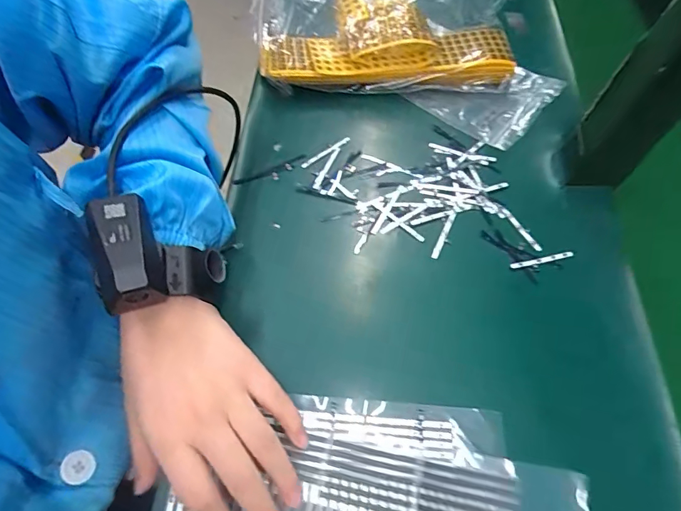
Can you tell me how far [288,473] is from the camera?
27.1 cm

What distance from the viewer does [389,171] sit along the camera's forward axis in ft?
1.392

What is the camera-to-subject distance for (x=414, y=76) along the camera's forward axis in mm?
466

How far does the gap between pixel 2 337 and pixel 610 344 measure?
40.4 centimetres

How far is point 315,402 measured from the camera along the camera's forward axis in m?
0.314

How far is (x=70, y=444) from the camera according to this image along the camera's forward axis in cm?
27.6

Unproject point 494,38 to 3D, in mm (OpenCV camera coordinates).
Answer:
(173, -242, 488)

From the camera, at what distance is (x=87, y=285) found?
0.299 m

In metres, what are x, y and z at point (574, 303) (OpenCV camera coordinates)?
(0.193, 0.039, 0.359)

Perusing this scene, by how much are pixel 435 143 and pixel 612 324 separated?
0.754ft

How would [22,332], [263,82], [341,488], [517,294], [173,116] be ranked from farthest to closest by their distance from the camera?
1. [263,82]
2. [517,294]
3. [173,116]
4. [341,488]
5. [22,332]

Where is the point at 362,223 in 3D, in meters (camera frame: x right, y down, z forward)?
(0.019, -0.029, 0.391)

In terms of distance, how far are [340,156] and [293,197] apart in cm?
6.6

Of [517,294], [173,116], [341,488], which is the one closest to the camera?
[341,488]

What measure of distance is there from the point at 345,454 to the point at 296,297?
0.397ft

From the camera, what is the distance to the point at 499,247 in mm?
387

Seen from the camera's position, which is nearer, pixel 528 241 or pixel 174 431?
pixel 174 431

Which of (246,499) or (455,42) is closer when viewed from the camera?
(246,499)

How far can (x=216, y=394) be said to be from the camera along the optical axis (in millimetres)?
266

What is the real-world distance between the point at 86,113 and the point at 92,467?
0.235 m

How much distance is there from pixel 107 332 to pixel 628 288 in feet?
1.351

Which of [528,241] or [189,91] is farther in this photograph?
[528,241]

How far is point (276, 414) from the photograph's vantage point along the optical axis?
0.277 meters
